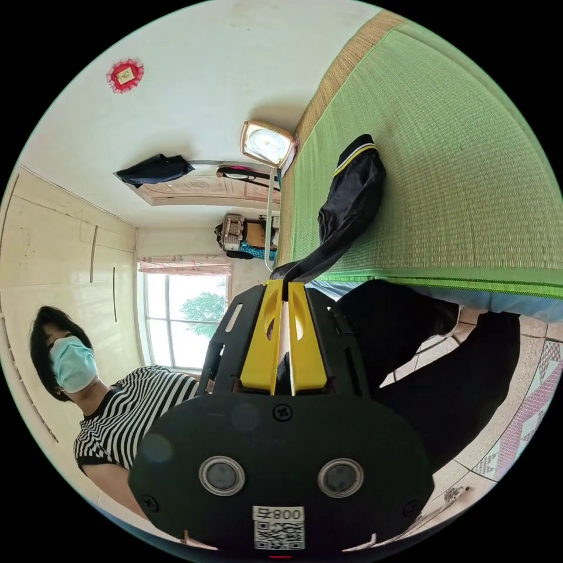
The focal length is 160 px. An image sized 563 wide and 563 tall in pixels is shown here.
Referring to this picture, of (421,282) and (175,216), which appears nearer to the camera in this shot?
(421,282)

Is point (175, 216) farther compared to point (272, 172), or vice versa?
point (175, 216)

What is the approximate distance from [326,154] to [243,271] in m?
3.15

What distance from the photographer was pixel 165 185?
168.8 cm

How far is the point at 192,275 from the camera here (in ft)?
10.83

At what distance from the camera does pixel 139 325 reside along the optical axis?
121.72 inches

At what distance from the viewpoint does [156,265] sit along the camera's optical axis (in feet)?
10.34

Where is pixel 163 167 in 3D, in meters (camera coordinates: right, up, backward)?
(-1.120, 1.171, -1.104)

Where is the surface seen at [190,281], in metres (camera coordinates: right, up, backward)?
(-2.037, 0.131, -3.506)

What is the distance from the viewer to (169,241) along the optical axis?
126.11 inches

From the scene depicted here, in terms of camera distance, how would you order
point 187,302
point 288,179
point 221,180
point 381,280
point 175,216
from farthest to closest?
point 187,302 > point 175,216 > point 221,180 > point 288,179 > point 381,280

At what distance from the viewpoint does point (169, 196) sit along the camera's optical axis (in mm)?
2062

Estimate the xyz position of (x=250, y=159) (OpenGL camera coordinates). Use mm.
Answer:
(-274, 1239, -1292)

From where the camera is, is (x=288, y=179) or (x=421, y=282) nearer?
(x=421, y=282)

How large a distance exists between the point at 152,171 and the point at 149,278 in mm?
3128

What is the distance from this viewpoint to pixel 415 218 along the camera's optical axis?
0.744 feet

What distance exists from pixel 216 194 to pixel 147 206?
134.6cm

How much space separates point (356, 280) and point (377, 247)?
0.406 ft

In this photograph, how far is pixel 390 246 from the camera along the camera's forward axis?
0.988ft

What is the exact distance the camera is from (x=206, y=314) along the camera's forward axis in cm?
364.5

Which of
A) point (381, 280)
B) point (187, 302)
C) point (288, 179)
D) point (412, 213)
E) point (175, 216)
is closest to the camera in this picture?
point (412, 213)

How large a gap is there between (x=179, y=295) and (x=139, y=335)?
1491 millimetres

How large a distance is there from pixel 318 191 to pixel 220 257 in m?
3.10
